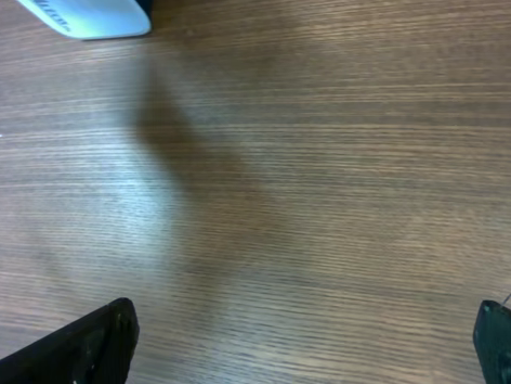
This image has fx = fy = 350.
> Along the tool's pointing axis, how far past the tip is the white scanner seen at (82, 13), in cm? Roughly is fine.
20 cm.
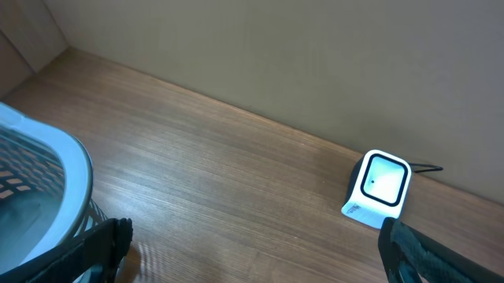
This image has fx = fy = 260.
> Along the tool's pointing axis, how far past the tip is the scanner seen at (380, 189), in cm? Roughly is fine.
30 cm.
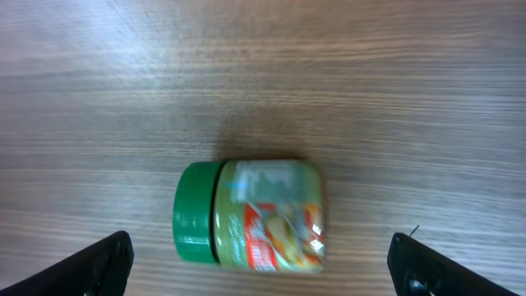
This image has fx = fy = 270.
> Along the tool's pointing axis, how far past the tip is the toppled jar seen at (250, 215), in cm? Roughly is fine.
4 cm.
